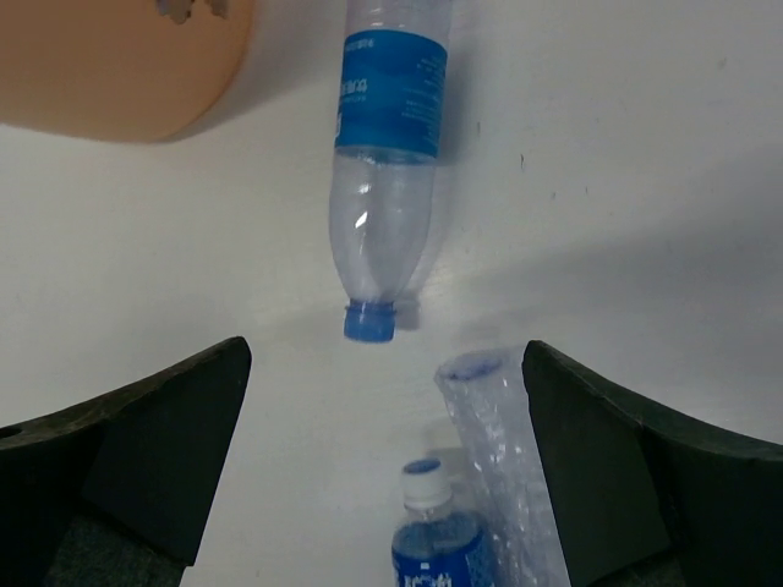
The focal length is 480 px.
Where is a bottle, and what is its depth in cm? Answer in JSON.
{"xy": [393, 84], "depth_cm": 26.1}
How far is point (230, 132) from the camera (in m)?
0.355
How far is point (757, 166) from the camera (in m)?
0.264
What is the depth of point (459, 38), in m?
0.304
